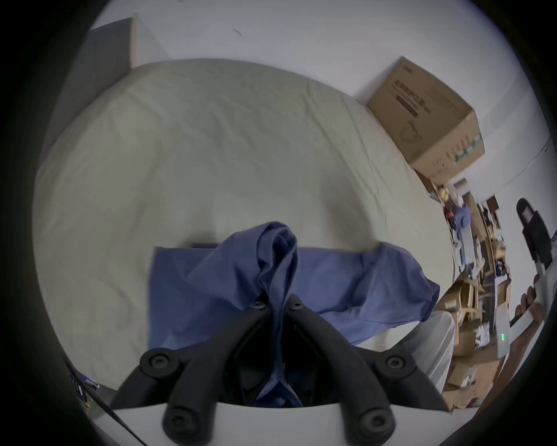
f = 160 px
(1) Find the depth of point <375, 210>. Tell me briefly.
Solution: It's roughly 34.0 centimetres from the lens.
(2) Give me the range from the camera to point <184, 194>. Tell me briefly.
Solution: I'd say 21.0 centimetres.
(3) Looking at this photo, is point <406, 136> or point <243, 218> farther from where the picture was taken? Tell me briefly.
Solution: Point <406, 136> sits farther back.
(4) Which is closer to the camera if you compare point <174, 212> and point <280, 107>? Tell me briefly.
Solution: Point <174, 212>, by the look of it.
(5) i need the depth for point <345, 127>
Tell me briefly.
Solution: Somewhere near 47.6 centimetres.
(6) Please give distance of point <280, 107> from point <243, 218>. Tell me briefly.
Solution: Somewhere around 36.6 centimetres.
(7) What's the length of the vector from point <174, 212> to point <345, 127>? Tell me briefly.
Solution: Close to 56.3 centimetres.
